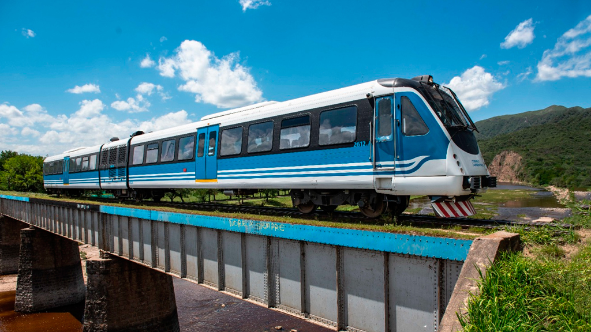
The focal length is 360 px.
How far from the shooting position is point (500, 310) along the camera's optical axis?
4496 millimetres

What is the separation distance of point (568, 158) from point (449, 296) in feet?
276

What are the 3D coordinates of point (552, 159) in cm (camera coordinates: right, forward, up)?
(5273, 7488, 125)

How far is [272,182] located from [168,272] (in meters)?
5.12

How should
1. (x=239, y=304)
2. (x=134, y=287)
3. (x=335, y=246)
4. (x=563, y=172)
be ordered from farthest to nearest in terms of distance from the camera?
(x=563, y=172) > (x=239, y=304) > (x=134, y=287) > (x=335, y=246)

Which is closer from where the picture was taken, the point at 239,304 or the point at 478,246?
the point at 478,246

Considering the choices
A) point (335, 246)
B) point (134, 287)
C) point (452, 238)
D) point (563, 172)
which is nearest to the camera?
point (452, 238)

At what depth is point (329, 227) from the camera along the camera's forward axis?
7.27 m

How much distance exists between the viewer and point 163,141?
15.4m

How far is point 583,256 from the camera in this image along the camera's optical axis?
5.17 m

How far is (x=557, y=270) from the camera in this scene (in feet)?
15.8

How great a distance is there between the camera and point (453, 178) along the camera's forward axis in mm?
7441

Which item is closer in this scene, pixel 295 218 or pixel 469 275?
pixel 469 275

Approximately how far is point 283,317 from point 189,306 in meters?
7.18

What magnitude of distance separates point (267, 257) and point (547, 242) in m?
5.57

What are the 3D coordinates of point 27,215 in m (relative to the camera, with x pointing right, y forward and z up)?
(-19.43, 26.41, -3.58)

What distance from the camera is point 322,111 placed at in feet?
31.3

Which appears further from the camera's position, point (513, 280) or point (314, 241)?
point (314, 241)

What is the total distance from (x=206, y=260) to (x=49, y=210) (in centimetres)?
1730

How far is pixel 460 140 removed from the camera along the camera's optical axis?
786 centimetres

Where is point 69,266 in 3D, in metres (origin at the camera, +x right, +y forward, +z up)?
(-16.47, 26.55, -7.30)

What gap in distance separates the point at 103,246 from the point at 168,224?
6.16 m

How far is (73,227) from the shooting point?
19469 millimetres
